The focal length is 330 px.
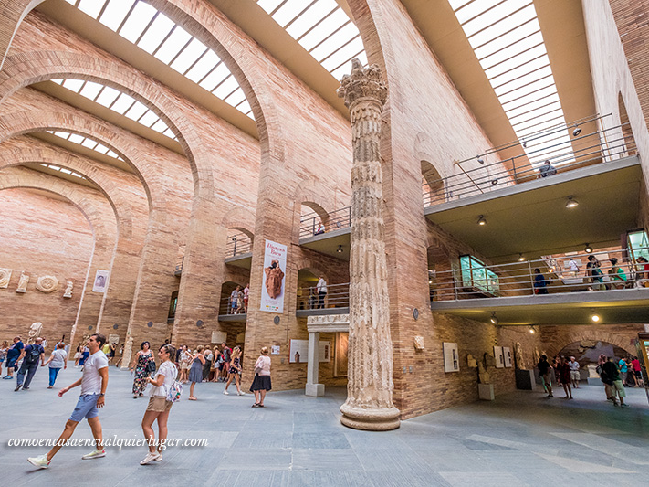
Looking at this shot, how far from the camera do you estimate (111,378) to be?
12227mm

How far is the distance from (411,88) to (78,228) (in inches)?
1014

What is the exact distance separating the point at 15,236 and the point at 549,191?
30.1 metres

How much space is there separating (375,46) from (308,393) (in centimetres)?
1167

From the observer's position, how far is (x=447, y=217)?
1124 centimetres

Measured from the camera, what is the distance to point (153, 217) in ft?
56.4

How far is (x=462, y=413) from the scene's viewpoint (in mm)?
9063

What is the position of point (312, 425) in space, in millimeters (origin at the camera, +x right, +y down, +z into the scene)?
(-255, 3779, 6811)

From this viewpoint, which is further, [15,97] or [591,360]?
[591,360]

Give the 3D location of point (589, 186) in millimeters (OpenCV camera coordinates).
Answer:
(7224, -1547, 9185)

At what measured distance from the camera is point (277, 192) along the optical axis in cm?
1328

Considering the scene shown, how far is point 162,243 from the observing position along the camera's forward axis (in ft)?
56.3

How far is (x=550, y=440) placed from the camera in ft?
21.1

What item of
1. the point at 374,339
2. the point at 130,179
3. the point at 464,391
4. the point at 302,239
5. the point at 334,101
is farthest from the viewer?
the point at 130,179

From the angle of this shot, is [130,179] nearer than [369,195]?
No

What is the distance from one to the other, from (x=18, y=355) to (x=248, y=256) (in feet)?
28.8

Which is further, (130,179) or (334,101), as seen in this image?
(130,179)

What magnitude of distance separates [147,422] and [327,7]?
14760 mm

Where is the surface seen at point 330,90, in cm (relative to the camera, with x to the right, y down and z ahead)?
(32, -804, 1732)

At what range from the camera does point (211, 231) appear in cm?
1602

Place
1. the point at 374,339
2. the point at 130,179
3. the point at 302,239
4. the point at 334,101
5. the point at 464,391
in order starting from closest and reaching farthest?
the point at 374,339 < the point at 464,391 < the point at 302,239 < the point at 334,101 < the point at 130,179

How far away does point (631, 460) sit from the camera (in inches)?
212

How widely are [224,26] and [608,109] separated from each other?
48.2 feet
